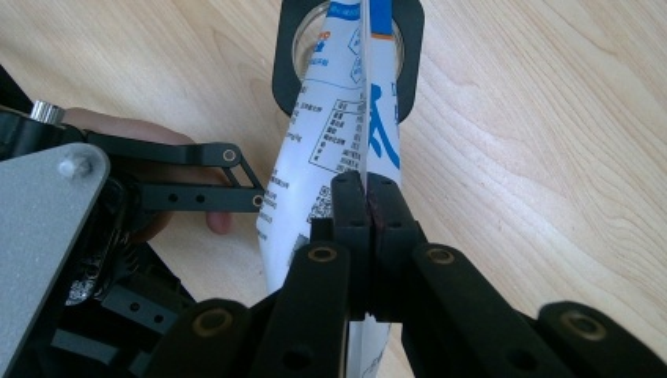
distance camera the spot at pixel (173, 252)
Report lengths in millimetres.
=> 257 mm
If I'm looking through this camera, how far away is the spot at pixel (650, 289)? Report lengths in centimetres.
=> 25.9 cm
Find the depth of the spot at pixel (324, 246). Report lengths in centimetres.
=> 7.5 cm
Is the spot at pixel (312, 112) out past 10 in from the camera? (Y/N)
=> N
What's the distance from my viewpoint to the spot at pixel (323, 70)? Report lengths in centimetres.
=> 12.9 cm
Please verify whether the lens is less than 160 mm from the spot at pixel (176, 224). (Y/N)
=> N
